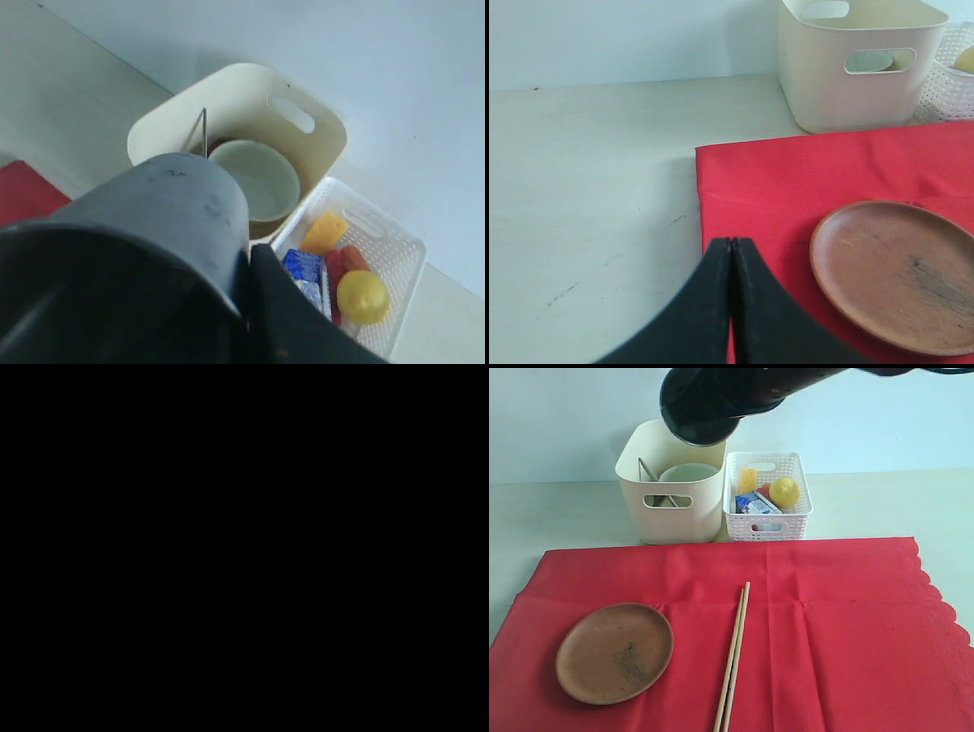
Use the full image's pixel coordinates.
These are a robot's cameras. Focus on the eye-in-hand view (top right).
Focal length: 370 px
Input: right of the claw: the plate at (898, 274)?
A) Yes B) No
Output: A) Yes
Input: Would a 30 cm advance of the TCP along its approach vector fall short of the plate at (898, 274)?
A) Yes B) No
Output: B) No
